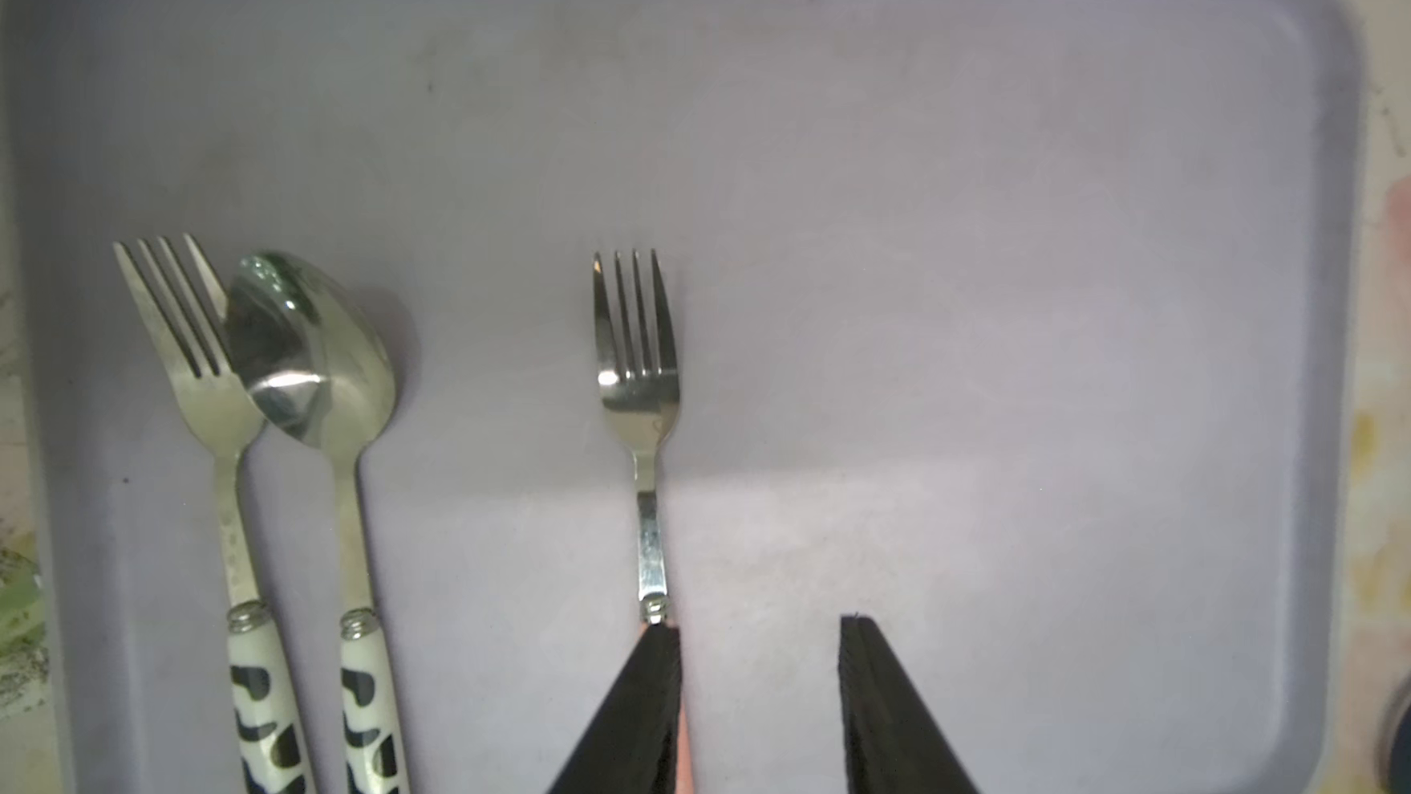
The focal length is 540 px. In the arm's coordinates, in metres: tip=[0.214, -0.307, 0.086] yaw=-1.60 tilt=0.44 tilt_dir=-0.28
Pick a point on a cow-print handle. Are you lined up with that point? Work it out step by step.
Cow-print handle: at (281, 787)
Going straight down, the gripper lands at: (735, 510)
Error right in the picture ~ -0.127 m
Error up in the picture ~ -0.066 m
Picture right, in the arm's axes = (cos(yaw), sin(yaw)) = (cos(-1.60), sin(-1.60)) = (-0.029, -1.000)
Picture up, in the arm's axes = (-sin(yaw), cos(yaw)) = (1.000, -0.029)
Move = error right * picture right + error up * picture up = -0.127 * (-0.029, -1.000) + (-0.066) * (1.000, -0.029) = (-0.062, 0.129) m
New position = tip + move = (0.214, -0.307) + (-0.062, 0.129) = (0.152, -0.178) m
Distance to move = sqrt((-0.062)**2 + 0.129**2) = 0.143 m
Lined up (within 0.02 m)? 0.143 >= 0.02, so no
